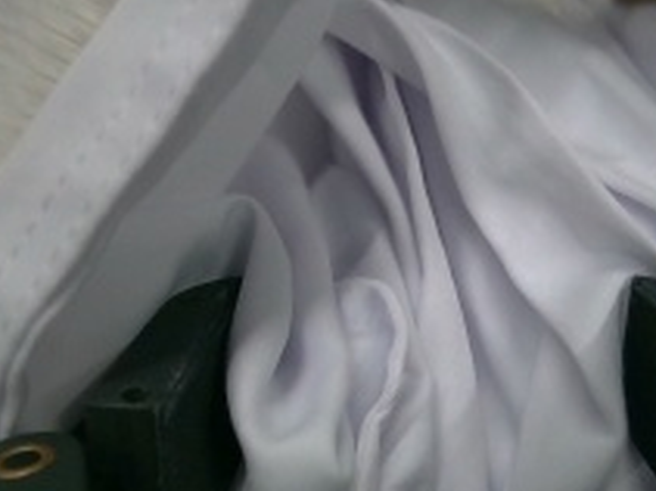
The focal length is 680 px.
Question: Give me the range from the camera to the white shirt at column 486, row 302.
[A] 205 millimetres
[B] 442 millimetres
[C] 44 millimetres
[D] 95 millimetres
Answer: D

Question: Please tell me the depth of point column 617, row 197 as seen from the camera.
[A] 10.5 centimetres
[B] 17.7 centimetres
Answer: A

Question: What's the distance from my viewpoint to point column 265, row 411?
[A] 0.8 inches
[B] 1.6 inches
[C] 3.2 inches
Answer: C

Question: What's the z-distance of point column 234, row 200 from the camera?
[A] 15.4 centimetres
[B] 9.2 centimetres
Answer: B

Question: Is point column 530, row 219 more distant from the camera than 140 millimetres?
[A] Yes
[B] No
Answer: B

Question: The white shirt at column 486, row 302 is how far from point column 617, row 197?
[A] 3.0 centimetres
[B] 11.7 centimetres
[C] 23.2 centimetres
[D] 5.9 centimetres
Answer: A

